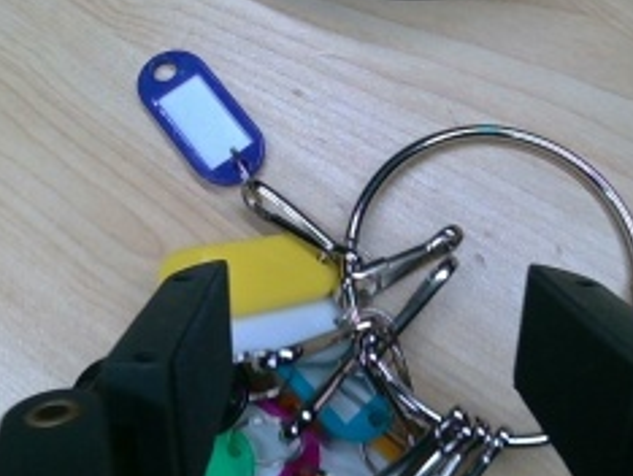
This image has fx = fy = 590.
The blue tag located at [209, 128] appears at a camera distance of 6.5 inches.
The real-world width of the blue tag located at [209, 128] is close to 0.8 inches.
